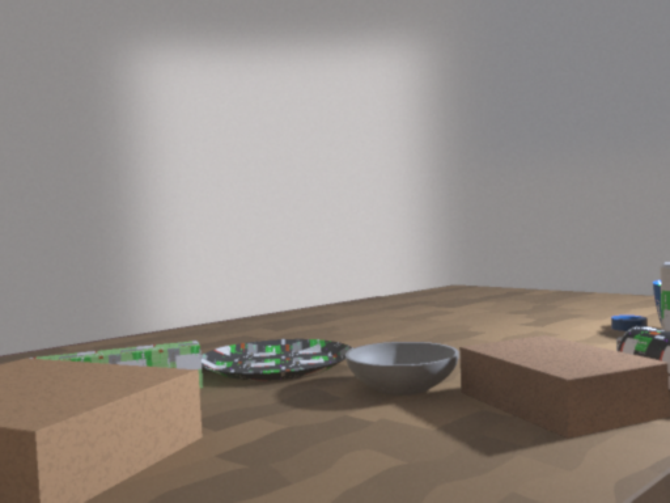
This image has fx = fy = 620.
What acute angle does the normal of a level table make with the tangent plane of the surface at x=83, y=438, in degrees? 0
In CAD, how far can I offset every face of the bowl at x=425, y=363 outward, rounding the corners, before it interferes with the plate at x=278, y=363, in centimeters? 4.9
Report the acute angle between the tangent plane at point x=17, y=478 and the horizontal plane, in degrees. 90
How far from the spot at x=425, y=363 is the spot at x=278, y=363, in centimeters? 28.9
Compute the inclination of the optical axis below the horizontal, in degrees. 3
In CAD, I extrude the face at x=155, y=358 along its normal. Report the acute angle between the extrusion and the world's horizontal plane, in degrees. 1
